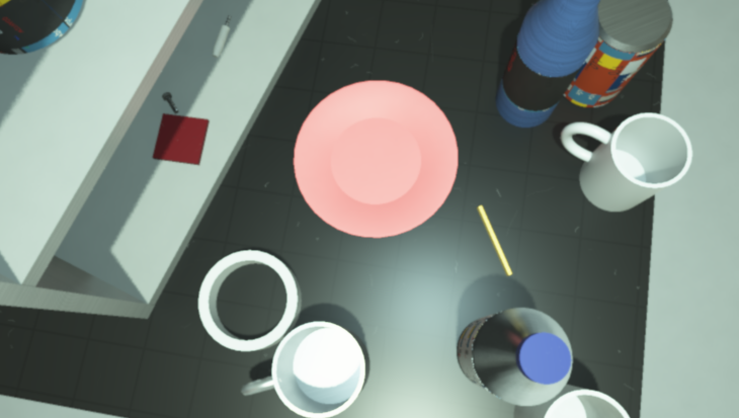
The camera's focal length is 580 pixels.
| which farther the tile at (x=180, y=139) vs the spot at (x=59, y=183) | tile at (x=180, y=139) |
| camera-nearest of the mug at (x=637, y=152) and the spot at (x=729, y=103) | mug at (x=637, y=152) |
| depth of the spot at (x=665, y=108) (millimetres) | 1227 |
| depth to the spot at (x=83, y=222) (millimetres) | 580 |
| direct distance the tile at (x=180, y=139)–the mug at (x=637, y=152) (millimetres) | 453 |
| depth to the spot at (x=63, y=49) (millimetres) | 409 |
